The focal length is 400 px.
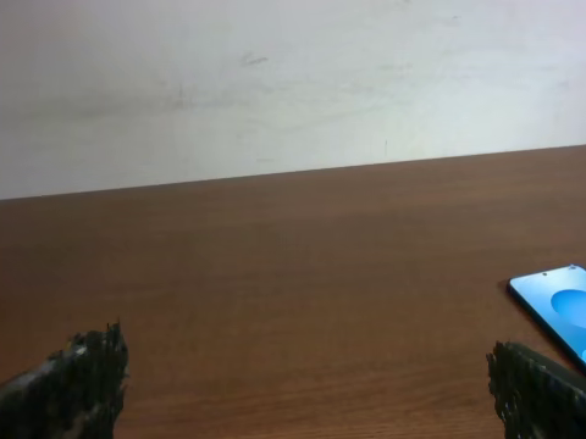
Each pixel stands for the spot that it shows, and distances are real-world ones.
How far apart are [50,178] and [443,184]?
59.9 cm

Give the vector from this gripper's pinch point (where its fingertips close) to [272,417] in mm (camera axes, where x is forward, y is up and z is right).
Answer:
(172, -100, -18)

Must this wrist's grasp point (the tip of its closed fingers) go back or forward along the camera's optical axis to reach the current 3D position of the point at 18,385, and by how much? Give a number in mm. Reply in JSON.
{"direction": "back", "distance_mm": 24}

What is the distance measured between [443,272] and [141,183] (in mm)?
483

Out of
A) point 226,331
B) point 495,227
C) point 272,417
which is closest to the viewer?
point 272,417

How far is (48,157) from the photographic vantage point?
0.625m

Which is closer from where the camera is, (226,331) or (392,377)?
(392,377)

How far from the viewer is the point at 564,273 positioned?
0.341m

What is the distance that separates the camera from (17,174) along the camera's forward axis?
64.0 centimetres

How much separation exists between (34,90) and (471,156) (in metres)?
0.652

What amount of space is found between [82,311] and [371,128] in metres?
0.443

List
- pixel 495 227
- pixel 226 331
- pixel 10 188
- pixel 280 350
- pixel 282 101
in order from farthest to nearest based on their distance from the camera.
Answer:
pixel 10 188 > pixel 282 101 > pixel 495 227 > pixel 226 331 > pixel 280 350

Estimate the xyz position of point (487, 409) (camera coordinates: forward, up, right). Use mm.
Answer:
(252, -125, 129)

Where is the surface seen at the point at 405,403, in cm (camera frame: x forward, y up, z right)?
(26.4, -12.5, 7.7)

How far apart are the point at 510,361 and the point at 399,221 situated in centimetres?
39.2

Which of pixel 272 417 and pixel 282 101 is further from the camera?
pixel 282 101

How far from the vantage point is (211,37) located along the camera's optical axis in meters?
0.536

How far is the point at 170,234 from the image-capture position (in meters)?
0.499

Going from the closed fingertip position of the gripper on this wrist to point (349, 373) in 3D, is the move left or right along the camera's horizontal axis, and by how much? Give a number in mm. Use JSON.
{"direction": "right", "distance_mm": 38}

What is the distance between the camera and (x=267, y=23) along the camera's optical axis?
526 mm

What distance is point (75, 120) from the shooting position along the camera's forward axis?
59.5 centimetres

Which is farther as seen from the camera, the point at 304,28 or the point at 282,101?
the point at 282,101

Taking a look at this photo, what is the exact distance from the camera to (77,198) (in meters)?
0.629

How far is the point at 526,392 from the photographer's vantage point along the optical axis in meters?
0.080

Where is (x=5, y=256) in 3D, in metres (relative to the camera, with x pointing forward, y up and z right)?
(0.498, -0.045, -0.348)

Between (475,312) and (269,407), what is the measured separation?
7.36 inches

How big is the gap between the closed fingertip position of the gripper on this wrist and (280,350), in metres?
0.234
